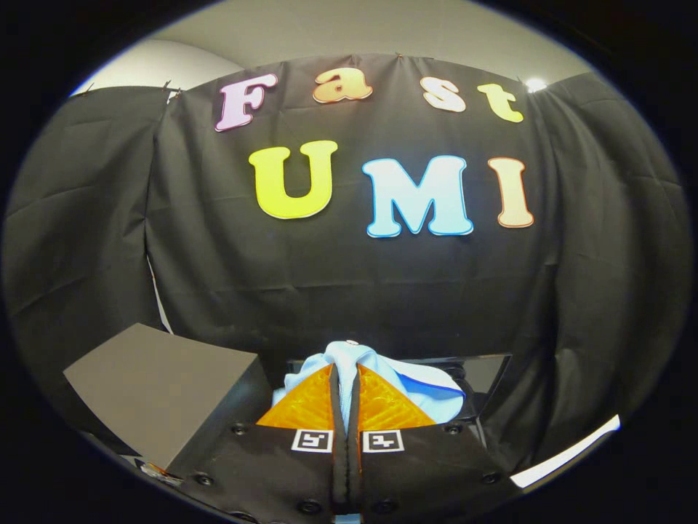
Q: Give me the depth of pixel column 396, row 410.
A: 81 mm.
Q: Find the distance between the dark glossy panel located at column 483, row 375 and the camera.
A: 287 mm.
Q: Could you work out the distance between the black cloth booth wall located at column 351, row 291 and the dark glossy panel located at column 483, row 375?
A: 589 mm.
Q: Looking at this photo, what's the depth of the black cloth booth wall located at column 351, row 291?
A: 834 mm.
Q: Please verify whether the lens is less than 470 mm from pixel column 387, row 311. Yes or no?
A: No.
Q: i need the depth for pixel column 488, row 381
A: 290 mm.
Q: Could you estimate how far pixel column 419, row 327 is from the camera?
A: 818 mm.
